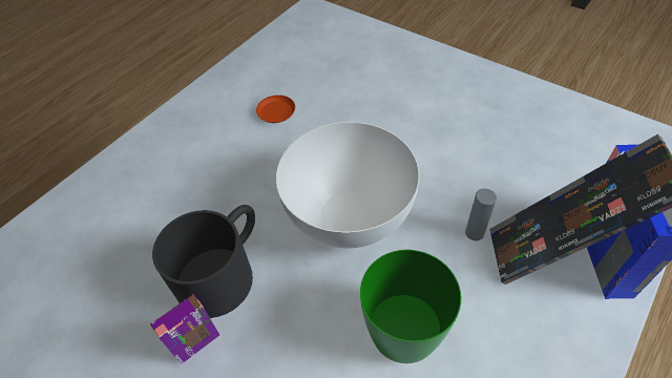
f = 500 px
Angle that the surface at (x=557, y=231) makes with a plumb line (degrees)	39
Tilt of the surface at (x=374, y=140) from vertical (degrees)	10
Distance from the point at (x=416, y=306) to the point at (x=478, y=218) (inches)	4.6
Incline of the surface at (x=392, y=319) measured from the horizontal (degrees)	0
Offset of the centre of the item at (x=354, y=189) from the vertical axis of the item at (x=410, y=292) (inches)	6.2
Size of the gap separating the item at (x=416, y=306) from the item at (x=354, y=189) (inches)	1.3
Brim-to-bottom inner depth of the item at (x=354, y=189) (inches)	3.2
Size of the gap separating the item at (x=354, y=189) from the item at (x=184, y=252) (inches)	1.4
